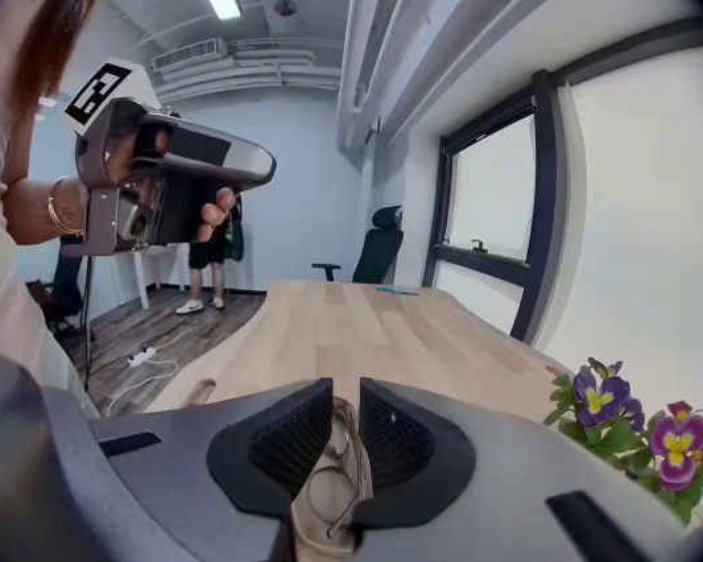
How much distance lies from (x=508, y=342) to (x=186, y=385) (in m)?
0.692

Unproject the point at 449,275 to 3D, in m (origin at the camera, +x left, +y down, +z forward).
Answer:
(-0.693, -0.043, 1.348)

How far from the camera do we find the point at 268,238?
2.333m

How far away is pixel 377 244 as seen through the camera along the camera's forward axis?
145.6 cm

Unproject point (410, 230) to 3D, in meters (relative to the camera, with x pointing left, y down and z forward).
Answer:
(-0.446, -0.380, 1.448)

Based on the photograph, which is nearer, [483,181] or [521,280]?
[521,280]

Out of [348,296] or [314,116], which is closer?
[348,296]

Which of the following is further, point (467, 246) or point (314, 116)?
point (314, 116)

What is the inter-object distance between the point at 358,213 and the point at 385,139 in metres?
0.895

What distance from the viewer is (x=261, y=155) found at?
0.126 m

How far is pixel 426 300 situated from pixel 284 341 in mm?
551

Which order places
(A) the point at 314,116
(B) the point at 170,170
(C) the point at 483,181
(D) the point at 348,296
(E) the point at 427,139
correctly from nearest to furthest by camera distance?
(B) the point at 170,170
(D) the point at 348,296
(C) the point at 483,181
(E) the point at 427,139
(A) the point at 314,116

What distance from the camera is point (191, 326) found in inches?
59.56

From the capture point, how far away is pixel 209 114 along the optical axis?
185.3 cm

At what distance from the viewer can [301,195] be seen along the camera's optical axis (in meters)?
2.257

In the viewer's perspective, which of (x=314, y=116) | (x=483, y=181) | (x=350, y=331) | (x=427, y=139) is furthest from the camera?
(x=314, y=116)

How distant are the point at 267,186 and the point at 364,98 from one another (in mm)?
1526

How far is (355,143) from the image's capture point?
199.2 centimetres

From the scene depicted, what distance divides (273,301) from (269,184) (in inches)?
85.56

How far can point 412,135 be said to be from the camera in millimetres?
1271

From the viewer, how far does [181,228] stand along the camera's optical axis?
0.457 feet

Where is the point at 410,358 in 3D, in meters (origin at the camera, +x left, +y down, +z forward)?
(-0.117, 0.150, 0.368)

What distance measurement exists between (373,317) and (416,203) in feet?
3.833
